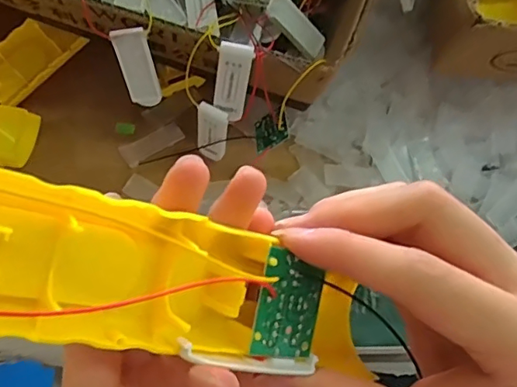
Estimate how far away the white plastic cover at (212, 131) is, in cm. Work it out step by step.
Edges: (212, 105), (212, 160)
Real size ≈ 3.8 cm
Size in pixels = 160 - 105 = 55 px
Focal length ≈ 520 px
Depth = focal length * real size / size in pixels = 520 * 3.8 / 55 = 35.9 cm
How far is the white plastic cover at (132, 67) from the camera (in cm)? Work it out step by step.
Edges: (126, 28), (146, 107)
Real size ≈ 5.2 cm
Size in pixels = sqrt((146 - 126)^2 + (107 - 28)^2) = 81 px
Depth = focal length * real size / size in pixels = 520 * 5.2 / 81 = 33.4 cm
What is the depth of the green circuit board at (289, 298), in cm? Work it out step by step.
Edges: (283, 247), (262, 357)
Real size ≈ 3.7 cm
Size in pixels = sqrt((283 - 262)^2 + (357 - 247)^2) = 112 px
Depth = focal length * real size / size in pixels = 520 * 3.7 / 112 = 17.2 cm
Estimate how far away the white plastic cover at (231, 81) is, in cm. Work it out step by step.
Edges: (246, 44), (229, 121)
Real size ≈ 4.9 cm
Size in pixels = sqrt((246 - 229)^2 + (121 - 44)^2) = 79 px
Depth = focal length * real size / size in pixels = 520 * 4.9 / 79 = 32.3 cm
